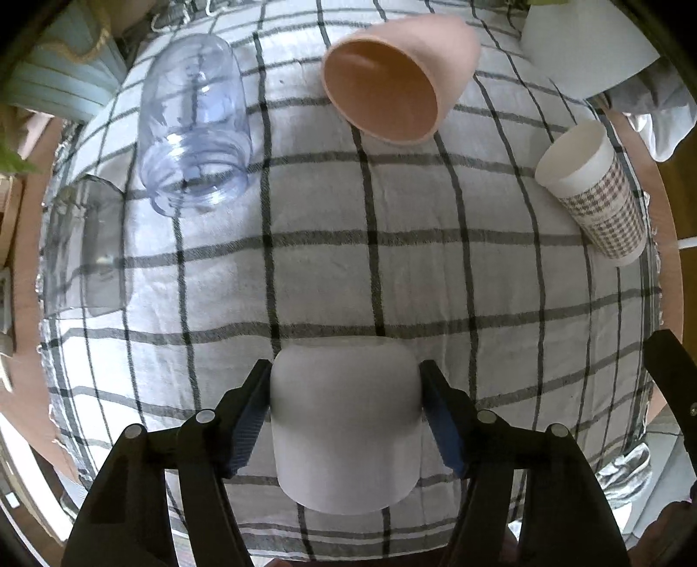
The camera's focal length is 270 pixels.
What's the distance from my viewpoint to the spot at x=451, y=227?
approximately 5.8 inches
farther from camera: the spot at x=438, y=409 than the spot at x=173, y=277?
no
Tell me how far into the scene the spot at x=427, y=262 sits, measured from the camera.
approximately 5.8 inches
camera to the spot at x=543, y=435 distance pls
approximately 2.3 inches
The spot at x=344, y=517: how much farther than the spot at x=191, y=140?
approximately 1.7 inches
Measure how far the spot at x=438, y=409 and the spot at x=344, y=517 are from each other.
approximately 5.3 inches
